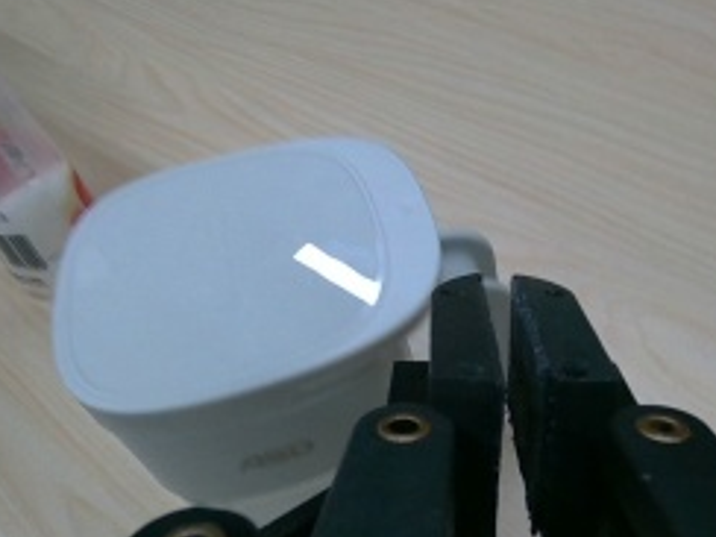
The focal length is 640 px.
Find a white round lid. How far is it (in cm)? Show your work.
Pixel: (250, 265)
Opposite edges: (55, 319), (434, 225)
Apparent size = √((434 - 55)² + (319 - 225)²) = 390 px
Real size ≈ 8.6 cm
Depth = focal length · real size / apparent size = 640 · 8.6 / 390 = 14.1 cm
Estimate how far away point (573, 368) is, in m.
0.079
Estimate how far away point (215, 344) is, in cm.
13.3
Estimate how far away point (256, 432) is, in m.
0.135
